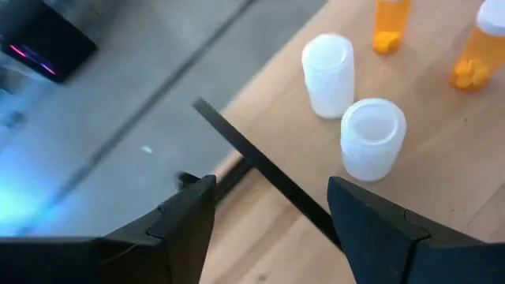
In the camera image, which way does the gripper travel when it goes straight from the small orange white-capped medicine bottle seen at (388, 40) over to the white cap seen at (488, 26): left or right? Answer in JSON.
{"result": "right"}

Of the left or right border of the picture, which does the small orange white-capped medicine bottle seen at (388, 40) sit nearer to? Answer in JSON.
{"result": "right"}

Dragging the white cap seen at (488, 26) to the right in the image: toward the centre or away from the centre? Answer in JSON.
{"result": "away from the centre"}

